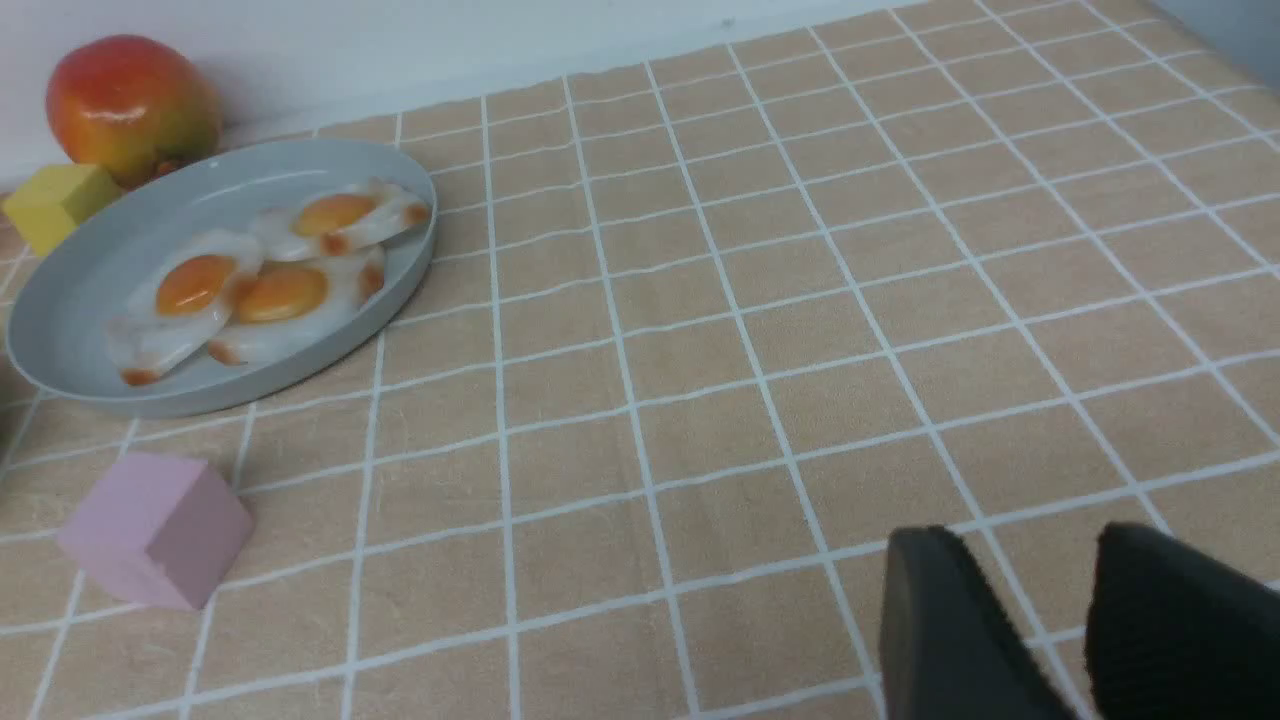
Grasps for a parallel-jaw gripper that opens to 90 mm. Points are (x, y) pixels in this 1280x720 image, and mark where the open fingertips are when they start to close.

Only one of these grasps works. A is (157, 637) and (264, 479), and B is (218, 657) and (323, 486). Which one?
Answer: A

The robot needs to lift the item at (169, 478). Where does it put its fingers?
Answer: [[33, 604], [304, 486]]

